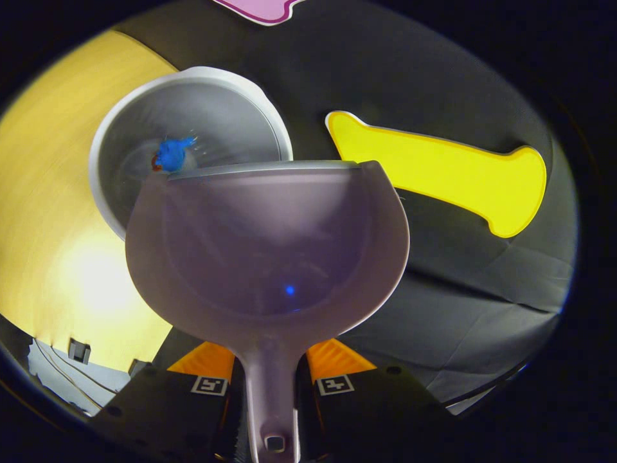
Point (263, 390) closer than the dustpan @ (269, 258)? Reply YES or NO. YES
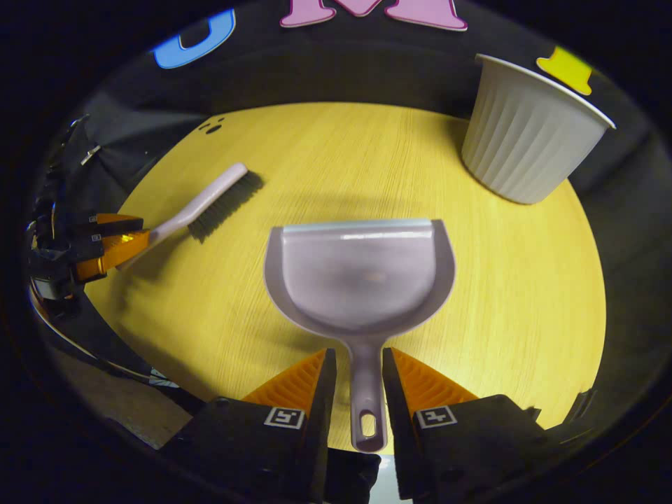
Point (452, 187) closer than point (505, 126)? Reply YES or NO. NO
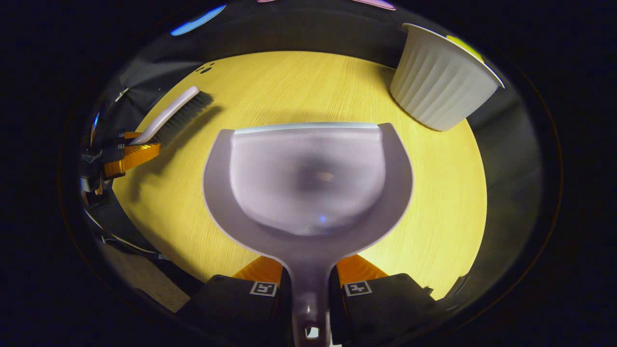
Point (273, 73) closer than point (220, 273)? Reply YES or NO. NO
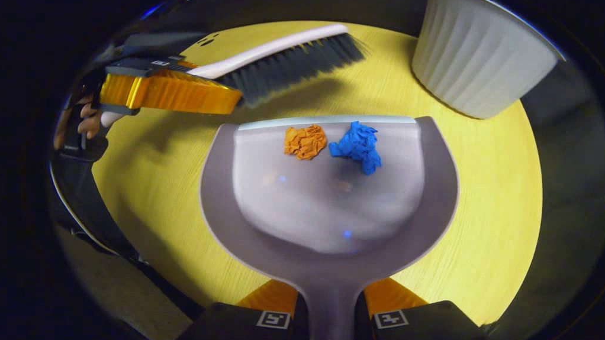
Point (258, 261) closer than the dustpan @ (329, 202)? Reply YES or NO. YES
